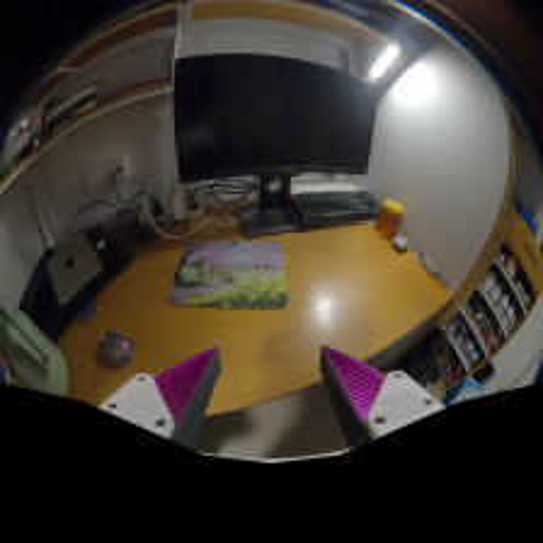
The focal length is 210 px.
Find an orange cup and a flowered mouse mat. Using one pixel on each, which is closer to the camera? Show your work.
Orange cup: pixel (391, 219), depth ≈ 60.7 cm
Flowered mouse mat: pixel (233, 272), depth ≈ 49.4 cm
Depths: 49.4 < 60.7
Closer to the camera: flowered mouse mat
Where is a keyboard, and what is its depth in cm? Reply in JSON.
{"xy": [333, 212], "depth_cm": 63.8}
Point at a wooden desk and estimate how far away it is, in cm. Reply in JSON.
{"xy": [340, 292], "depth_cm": 47.7}
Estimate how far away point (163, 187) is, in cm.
63.5
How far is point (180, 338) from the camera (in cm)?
36.8
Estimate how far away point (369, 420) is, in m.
0.064
